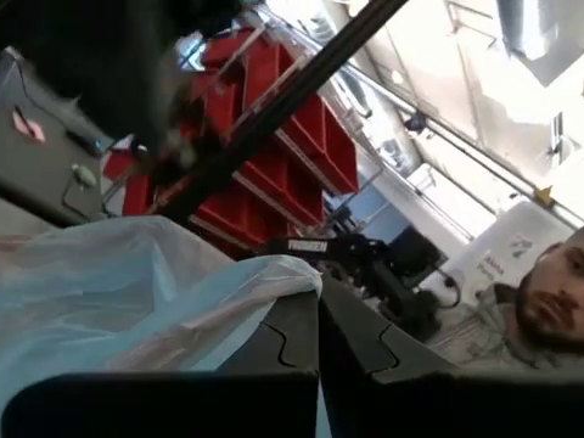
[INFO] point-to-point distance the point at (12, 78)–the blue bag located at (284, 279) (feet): 5
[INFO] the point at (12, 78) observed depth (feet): 4
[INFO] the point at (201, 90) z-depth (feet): 7
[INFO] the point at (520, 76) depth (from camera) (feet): 8
